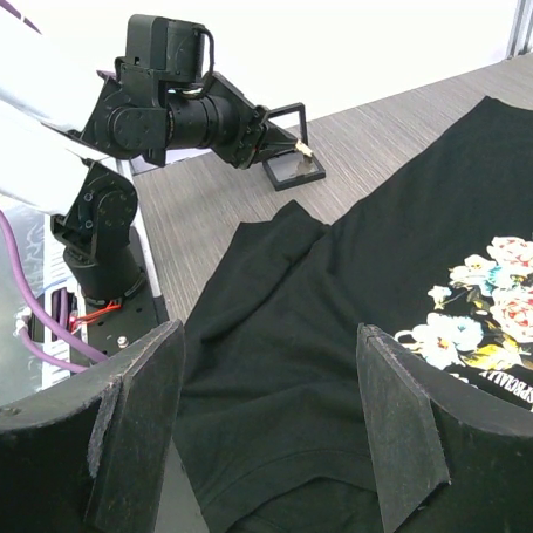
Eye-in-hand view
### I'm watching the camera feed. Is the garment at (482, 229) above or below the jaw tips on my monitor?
above

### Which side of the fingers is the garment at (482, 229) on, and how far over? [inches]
8.7 inches to the right

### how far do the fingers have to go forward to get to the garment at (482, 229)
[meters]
0.274 meters

